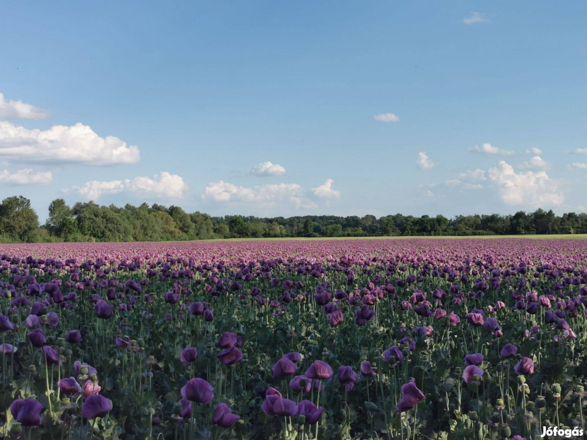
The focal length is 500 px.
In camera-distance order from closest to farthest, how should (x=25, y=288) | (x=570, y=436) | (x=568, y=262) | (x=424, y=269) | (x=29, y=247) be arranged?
(x=570, y=436)
(x=25, y=288)
(x=424, y=269)
(x=568, y=262)
(x=29, y=247)

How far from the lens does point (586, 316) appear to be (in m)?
7.39

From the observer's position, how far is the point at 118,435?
3.50 metres

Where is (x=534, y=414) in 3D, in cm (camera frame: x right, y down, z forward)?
(173, 140, 356)

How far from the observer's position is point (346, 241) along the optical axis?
3794 cm

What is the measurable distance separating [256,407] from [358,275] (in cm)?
876

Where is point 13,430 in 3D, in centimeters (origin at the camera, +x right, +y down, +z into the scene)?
(-144, 108, 254)

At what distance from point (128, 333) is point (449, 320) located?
396cm

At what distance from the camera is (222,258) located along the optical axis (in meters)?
17.7

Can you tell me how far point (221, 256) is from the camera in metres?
19.5

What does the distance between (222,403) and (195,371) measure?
2.05m

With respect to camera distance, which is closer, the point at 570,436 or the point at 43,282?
the point at 570,436

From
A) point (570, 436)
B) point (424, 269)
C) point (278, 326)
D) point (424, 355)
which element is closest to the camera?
point (570, 436)

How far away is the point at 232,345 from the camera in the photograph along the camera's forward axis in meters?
3.65

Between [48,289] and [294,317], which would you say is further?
[294,317]

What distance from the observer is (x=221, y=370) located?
398 centimetres

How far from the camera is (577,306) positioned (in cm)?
637

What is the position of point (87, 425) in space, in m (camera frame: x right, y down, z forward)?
(-1.35, 1.35, 3.25)

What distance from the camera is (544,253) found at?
1894 cm

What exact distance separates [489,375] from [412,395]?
1.76m

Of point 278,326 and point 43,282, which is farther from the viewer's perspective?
point 43,282

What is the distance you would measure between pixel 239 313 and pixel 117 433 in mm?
5119

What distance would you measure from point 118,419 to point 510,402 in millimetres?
3118
